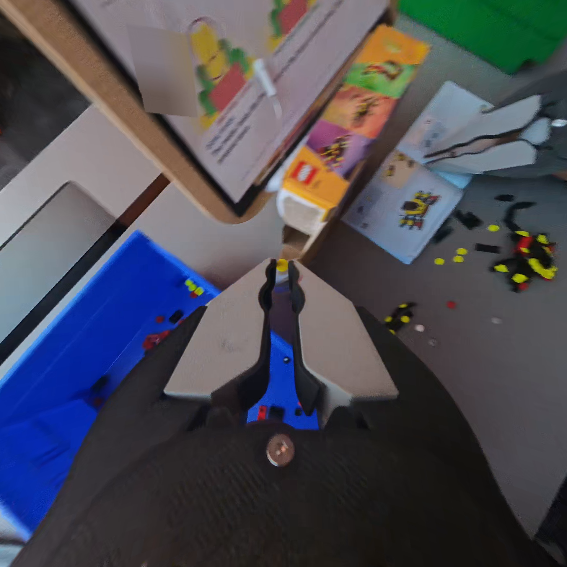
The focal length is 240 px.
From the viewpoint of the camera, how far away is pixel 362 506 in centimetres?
4.2

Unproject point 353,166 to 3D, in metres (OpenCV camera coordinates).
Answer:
(0.050, -0.084, 0.170)

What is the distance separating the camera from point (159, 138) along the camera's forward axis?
0.534 feet

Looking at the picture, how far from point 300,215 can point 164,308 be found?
21.2cm

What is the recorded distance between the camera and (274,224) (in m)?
0.31

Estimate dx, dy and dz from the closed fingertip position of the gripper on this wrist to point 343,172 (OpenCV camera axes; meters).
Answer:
(0.043, -0.065, 0.017)

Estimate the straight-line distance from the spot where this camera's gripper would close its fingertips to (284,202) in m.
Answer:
0.05

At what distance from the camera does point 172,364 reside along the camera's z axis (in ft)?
0.24

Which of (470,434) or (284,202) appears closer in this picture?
(470,434)

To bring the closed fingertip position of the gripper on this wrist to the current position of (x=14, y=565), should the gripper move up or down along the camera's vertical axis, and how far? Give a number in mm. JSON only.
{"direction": "down", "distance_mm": 62}

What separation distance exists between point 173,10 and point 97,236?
0.27 meters

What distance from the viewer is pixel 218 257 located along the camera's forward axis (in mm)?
306

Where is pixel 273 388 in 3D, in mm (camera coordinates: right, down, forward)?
(-12, 122, 277)

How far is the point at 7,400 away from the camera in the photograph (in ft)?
0.64

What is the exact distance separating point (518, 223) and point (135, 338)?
1.645ft

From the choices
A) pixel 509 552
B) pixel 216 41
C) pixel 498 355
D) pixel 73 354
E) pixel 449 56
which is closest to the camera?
pixel 509 552

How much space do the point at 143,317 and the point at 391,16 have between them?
45.4 centimetres

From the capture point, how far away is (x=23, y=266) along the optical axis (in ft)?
1.01

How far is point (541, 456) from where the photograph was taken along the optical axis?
0.26 metres

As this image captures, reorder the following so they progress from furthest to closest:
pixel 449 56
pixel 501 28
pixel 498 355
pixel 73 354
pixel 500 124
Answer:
pixel 449 56 > pixel 501 28 > pixel 498 355 > pixel 500 124 > pixel 73 354

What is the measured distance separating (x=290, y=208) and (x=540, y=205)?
354 mm

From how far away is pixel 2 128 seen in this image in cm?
114.0

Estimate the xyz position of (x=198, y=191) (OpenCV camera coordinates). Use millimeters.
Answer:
(-71, -77, 200)

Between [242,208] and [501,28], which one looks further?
[501,28]

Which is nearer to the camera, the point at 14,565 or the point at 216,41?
the point at 14,565

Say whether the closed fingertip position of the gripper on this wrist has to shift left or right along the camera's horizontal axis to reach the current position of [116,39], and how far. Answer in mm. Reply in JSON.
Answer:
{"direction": "left", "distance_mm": 90}

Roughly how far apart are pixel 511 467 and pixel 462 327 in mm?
153
